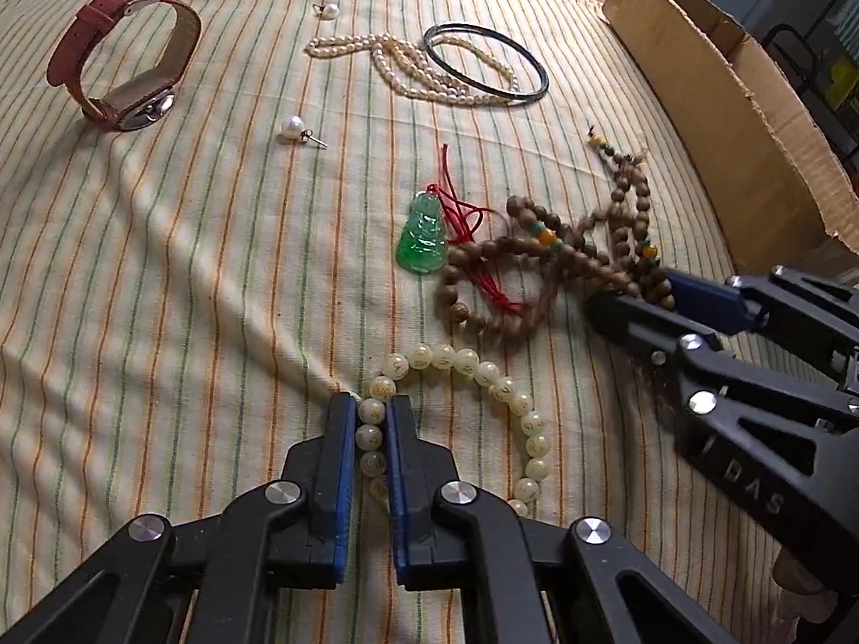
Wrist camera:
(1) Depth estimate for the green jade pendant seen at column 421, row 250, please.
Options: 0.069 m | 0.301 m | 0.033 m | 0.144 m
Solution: 0.144 m
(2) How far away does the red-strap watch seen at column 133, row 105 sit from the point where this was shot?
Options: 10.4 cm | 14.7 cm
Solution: 14.7 cm
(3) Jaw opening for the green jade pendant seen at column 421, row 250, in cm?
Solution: 1.5 cm
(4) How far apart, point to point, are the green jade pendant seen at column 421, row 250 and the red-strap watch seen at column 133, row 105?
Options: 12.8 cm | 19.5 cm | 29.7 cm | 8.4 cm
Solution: 12.8 cm
